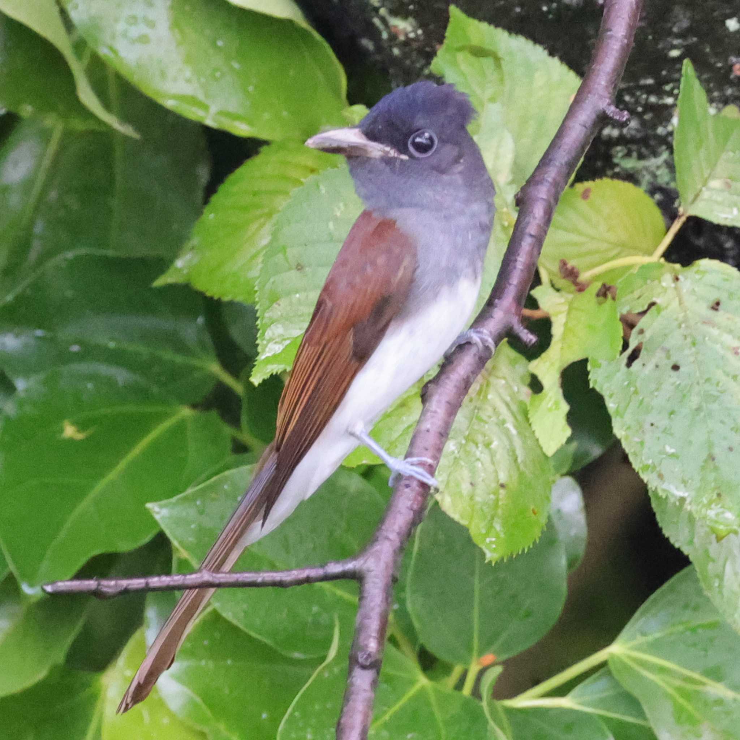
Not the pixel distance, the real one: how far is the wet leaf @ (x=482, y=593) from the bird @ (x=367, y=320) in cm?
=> ~9.1 centimeters
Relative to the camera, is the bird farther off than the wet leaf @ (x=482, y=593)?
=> No
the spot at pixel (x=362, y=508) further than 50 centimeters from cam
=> No
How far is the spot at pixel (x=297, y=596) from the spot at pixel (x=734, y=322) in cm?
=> Around 13.0 centimeters, point to point.
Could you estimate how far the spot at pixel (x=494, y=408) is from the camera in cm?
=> The depth is 27.3 centimeters.
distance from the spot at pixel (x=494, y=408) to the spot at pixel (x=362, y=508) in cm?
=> Somewhere around 5.4 centimeters.
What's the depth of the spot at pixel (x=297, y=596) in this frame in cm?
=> It's roughly 29.7 centimeters from the lens.
